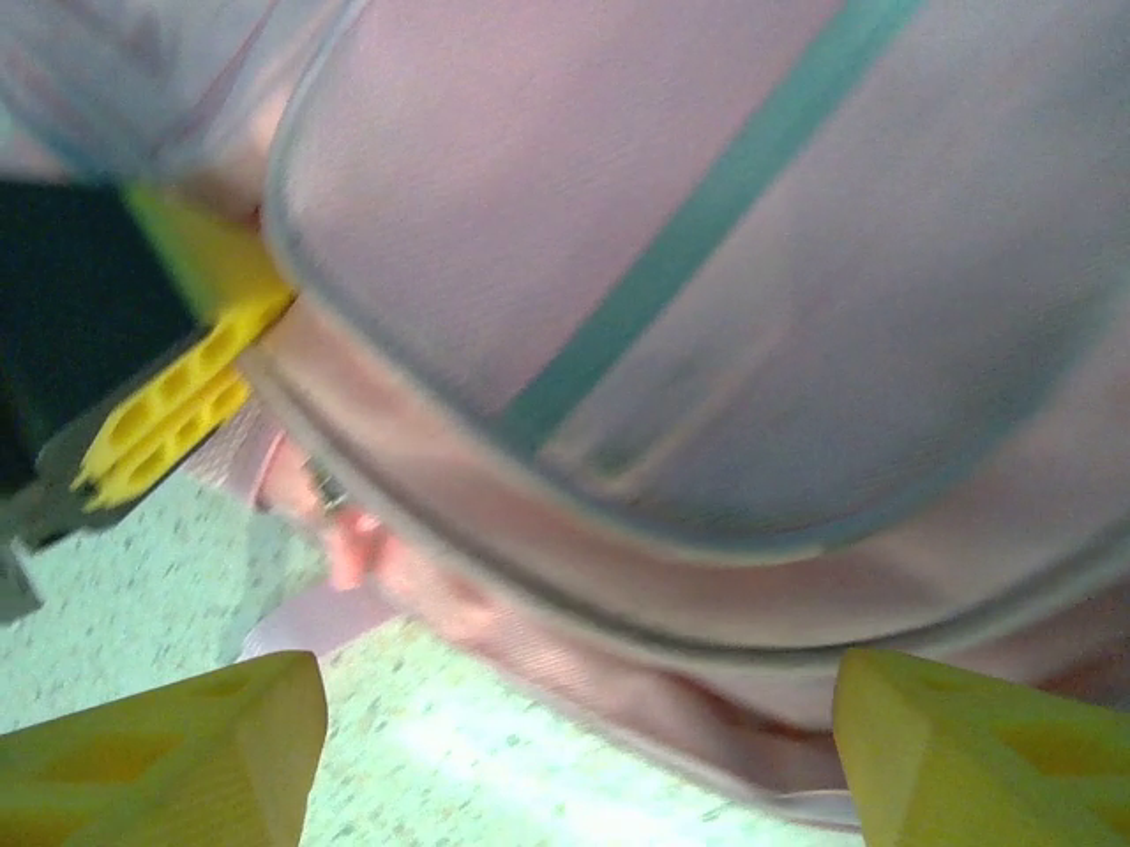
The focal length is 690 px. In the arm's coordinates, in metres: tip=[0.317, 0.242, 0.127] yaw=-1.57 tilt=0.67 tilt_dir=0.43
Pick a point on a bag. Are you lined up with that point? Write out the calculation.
Bag: at (708, 325)
Spot straight below the gripper: (648, 636)
Error right in the image ≈ 0.015 m
Error up in the image ≈ 0.058 m
Image right, in the arm's axes = (cos(yaw), sin(yaw)) = (cos(-1.57), sin(-1.57)) = (0.001, -1.000)
Image up, in the arm's axes = (-sin(yaw), cos(yaw)) = (1.000, 0.001)
Move = error right × image right + error up × image up = 0.015 × (0.001, -1.000) + 0.058 × (1.000, 0.001) = (0.058, -0.015) m
Target = tip + move = (0.317, 0.242) + (0.058, -0.015) = (0.375, 0.227) m
Distance to move = √(0.058² + (-0.015)²) = 0.060 m
Lined up (within 0.02 m)? 0.060 ≥ 0.02, so no
